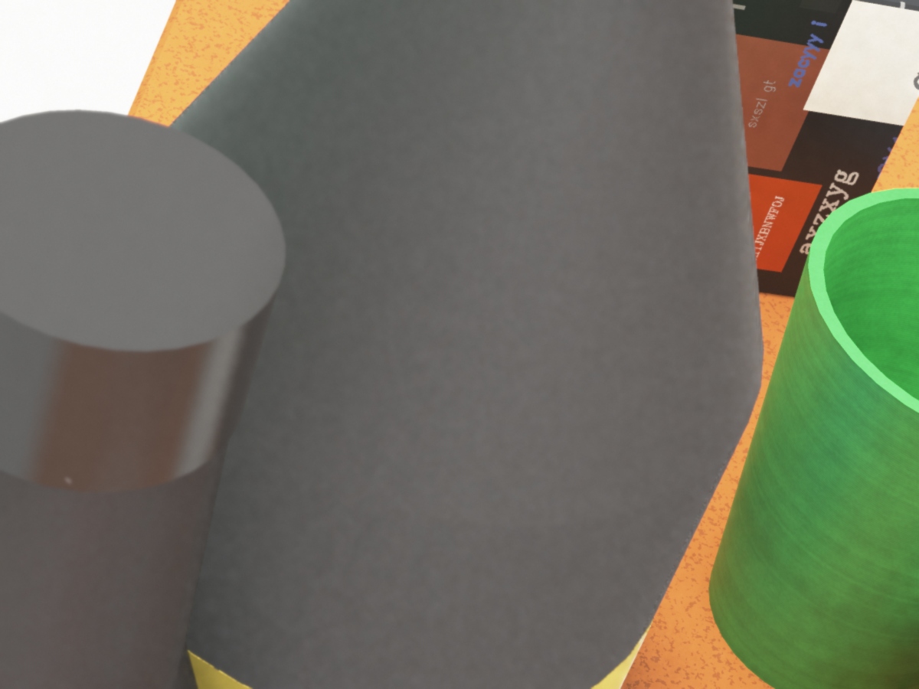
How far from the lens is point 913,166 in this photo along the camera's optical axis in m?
0.655

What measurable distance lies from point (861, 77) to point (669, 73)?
0.317 m

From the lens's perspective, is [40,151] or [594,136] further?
[594,136]

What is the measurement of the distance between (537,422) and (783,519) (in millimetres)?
234

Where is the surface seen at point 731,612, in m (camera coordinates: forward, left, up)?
(0.509, -0.056, -0.055)

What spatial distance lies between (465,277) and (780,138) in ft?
1.072

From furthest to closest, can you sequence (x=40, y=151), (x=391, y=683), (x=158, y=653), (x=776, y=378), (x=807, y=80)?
(x=807, y=80) → (x=776, y=378) → (x=391, y=683) → (x=158, y=653) → (x=40, y=151)

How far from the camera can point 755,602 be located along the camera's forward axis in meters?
0.499

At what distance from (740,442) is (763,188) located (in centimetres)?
6.1

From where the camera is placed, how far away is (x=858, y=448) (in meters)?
0.456

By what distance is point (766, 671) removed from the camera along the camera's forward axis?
50.6 centimetres

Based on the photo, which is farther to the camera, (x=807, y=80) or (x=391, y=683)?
(x=807, y=80)

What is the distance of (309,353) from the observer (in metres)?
0.255

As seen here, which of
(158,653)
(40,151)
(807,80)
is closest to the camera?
(40,151)

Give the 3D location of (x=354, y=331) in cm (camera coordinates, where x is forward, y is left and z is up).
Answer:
(25.3, 1.1, 0.1)

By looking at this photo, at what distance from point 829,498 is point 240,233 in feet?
0.896

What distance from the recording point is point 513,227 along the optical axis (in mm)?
247

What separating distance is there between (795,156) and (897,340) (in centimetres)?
7.4

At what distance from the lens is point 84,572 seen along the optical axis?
0.217m

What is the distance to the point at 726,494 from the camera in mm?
546

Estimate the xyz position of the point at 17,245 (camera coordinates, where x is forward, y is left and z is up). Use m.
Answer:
(0.204, 0.036, 0.008)

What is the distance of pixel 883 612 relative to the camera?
0.480 meters

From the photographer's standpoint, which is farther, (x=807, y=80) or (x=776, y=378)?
(x=807, y=80)
